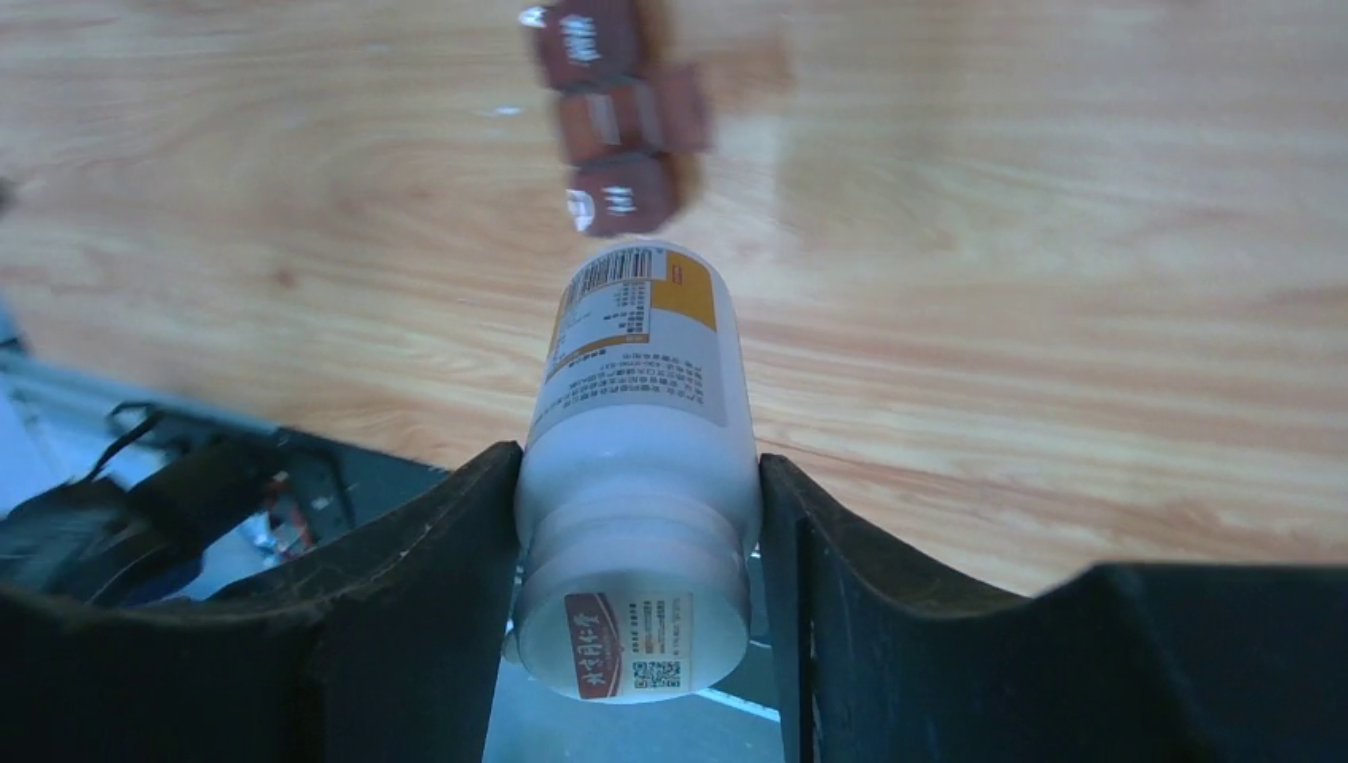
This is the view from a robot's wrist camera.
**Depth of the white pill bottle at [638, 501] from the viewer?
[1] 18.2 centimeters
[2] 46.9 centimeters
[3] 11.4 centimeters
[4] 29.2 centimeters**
[3]

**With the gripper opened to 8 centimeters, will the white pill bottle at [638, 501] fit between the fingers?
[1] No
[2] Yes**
[2]

